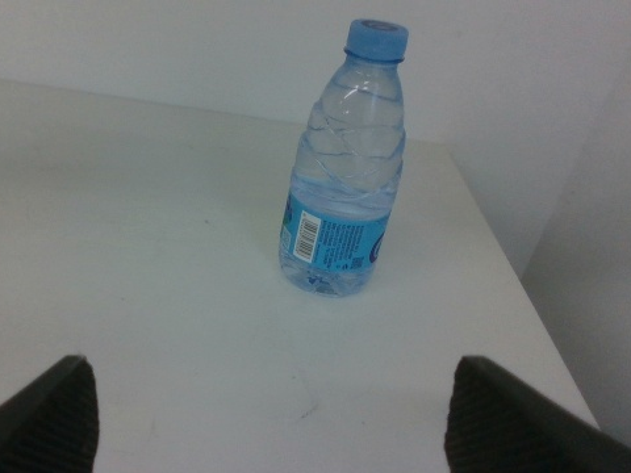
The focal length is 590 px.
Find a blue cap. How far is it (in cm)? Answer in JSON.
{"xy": [375, 44], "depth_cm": 30.6}
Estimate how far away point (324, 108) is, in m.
0.342
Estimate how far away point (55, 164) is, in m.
0.487
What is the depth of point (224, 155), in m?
0.550
